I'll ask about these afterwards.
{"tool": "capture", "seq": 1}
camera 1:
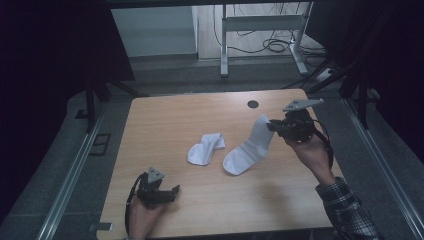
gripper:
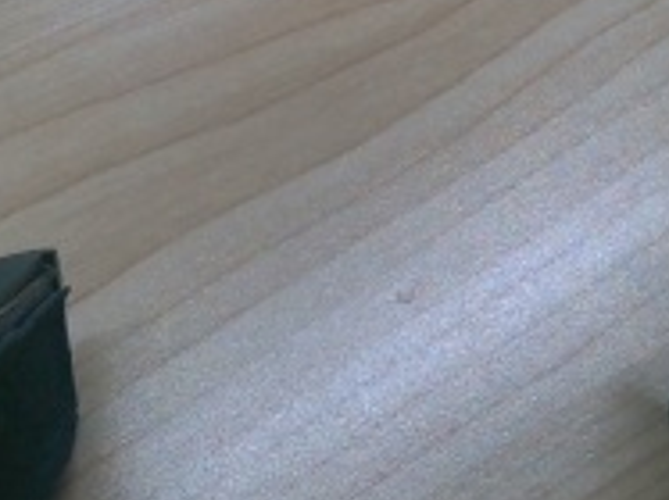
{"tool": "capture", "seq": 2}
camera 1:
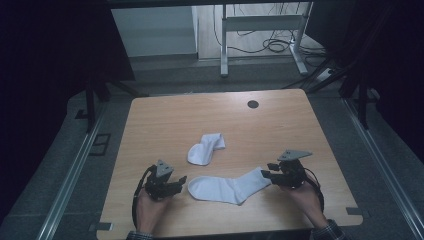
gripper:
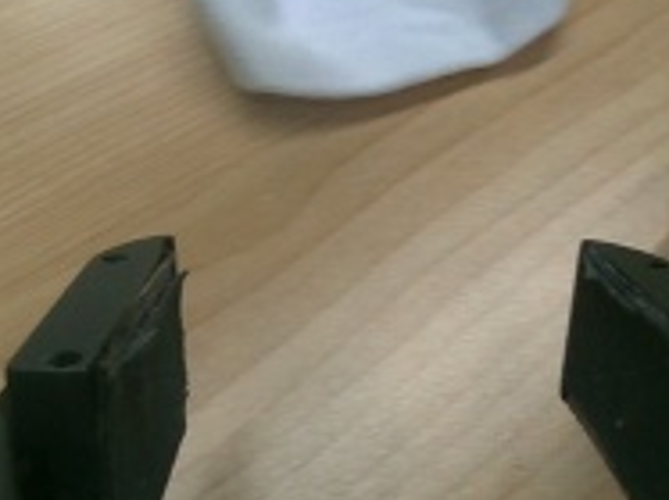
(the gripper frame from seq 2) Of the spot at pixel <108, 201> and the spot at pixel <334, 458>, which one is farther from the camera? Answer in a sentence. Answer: The spot at pixel <108, 201> is the farther one.
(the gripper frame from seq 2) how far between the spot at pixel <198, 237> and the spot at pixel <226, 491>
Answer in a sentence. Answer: It's about 0.051 m.
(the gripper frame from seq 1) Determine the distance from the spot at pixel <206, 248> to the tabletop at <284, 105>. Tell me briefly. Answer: Best guess: 0.028 m.
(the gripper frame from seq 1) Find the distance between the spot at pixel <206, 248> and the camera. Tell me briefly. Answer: Depth: 0.113 m.
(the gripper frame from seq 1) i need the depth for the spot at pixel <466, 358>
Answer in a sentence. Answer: That's 0.106 m.
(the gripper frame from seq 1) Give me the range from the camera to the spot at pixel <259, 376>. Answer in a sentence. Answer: I'd say 0.104 m.
